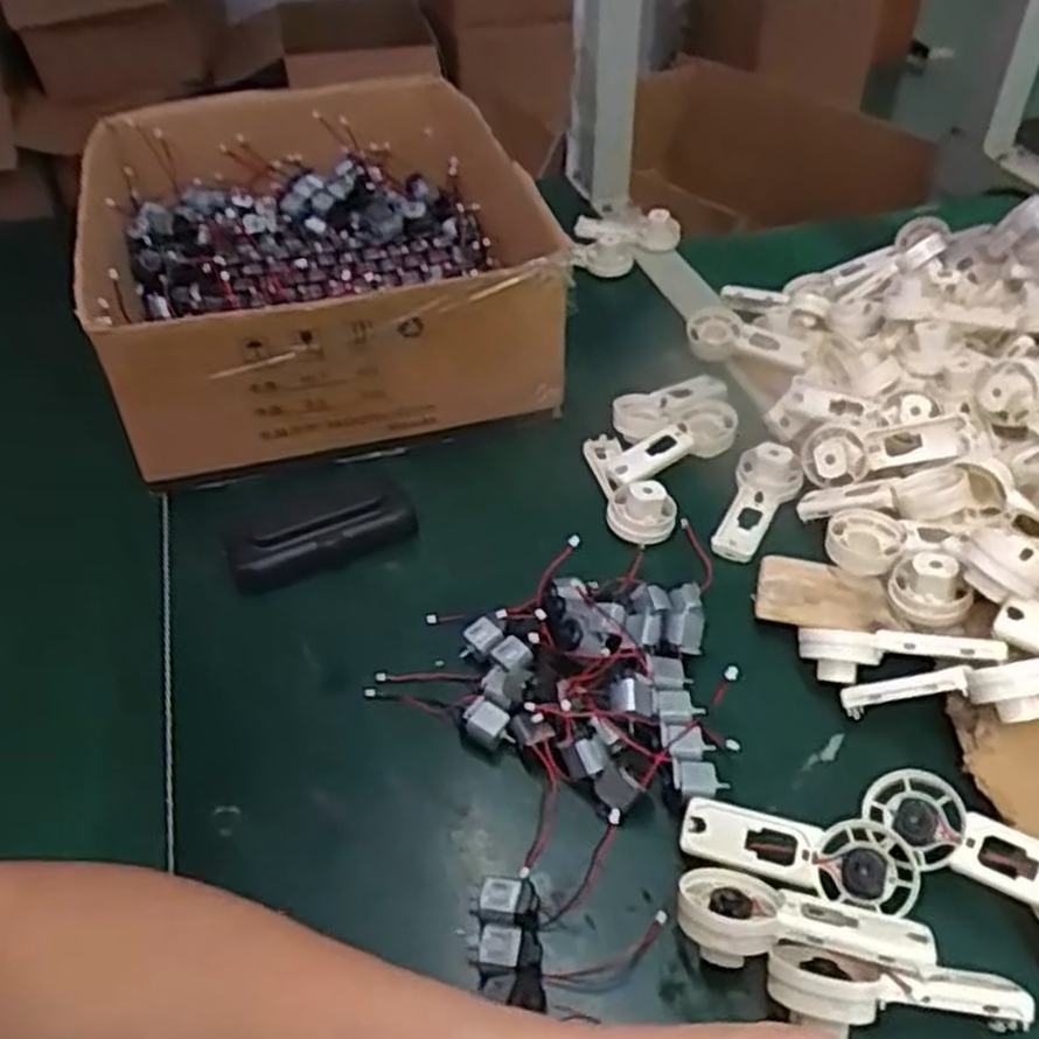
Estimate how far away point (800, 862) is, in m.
0.382
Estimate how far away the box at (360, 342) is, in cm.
70.4
